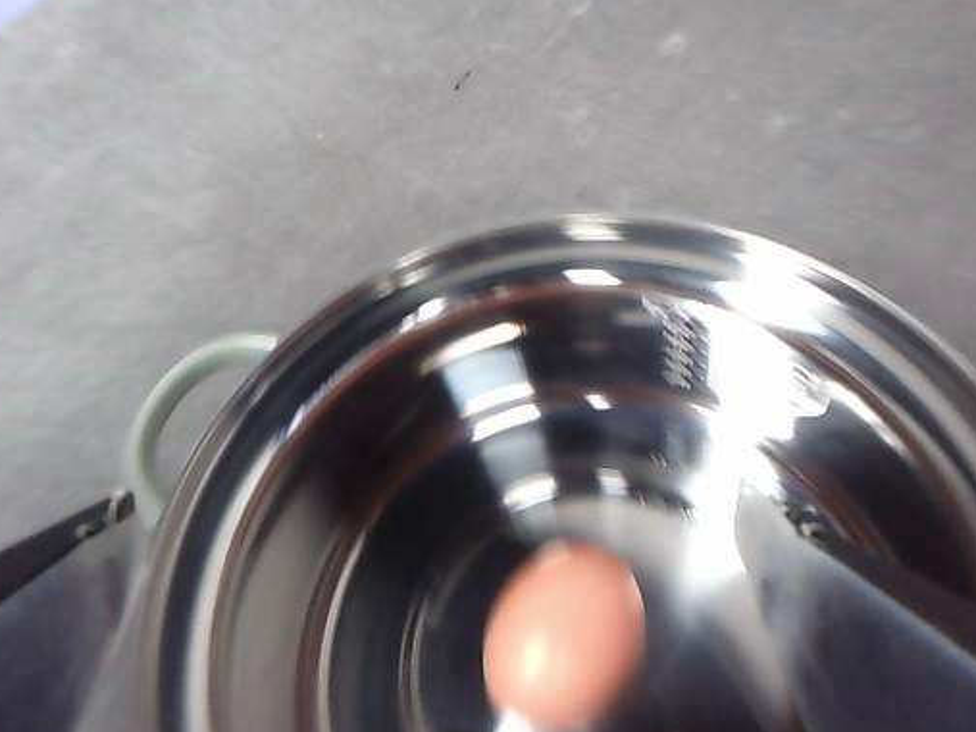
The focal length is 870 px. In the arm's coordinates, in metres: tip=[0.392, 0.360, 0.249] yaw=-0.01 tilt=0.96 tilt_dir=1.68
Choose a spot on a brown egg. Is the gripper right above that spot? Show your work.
Brown egg: pixel (565, 636)
Going straight down, the gripper lands at: (527, 710)
Gap right in the image: about 0.013 m
Gap up in the image: about 0.018 m
Image right, in the arm's axes = (cos(yaw), sin(yaw)) = (cos(-0.01), sin(-0.01)) = (1.000, -0.010)
Image up, in the arm's axes = (-sin(yaw), cos(yaw)) = (0.010, 1.000)
Move = gap right * image right + gap up * image up = 0.013 * (1.000, -0.010) + 0.018 * (0.010, 1.000) = (0.013, 0.018) m
Target = tip + move = (0.392, 0.360) + (0.013, 0.018) = (0.405, 0.378) m
Length of the move = sqrt(0.013^2 + 0.018^2) = 0.022 m
Lined up (within 0.02 m)? 0.022 >= 0.02, so no
